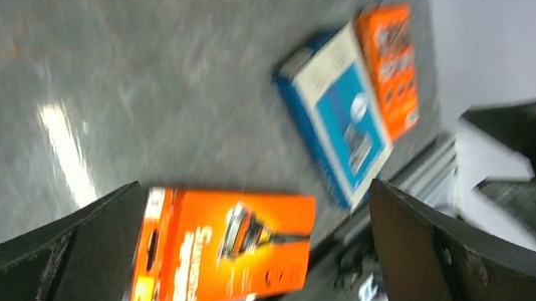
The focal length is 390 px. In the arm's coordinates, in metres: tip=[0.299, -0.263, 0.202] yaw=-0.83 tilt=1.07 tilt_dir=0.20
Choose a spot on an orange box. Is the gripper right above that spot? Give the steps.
Orange box: pixel (212, 248)
Where the gripper would land: (83, 160)
Error right in the image ≈ 0.103 m
Error up in the image ≈ -0.083 m
Image right, in the arm's axes = (cos(yaw), sin(yaw)) = (cos(-0.83), sin(-0.83)) = (0.675, -0.738)
Image up, in the arm's axes = (-sin(yaw), cos(yaw)) = (0.738, 0.675)
Move = error right * image right + error up * image up = 0.103 * (0.675, -0.738) + (-0.083) * (0.738, 0.675) = (0.008, -0.132) m
Goal = tip + move = (0.299, -0.263) + (0.008, -0.132) = (0.307, -0.395) m
Length of the move = sqrt(0.008^2 + (-0.132)^2) = 0.132 m
Lined up (within 0.02 m)? 0.132 >= 0.02, so no
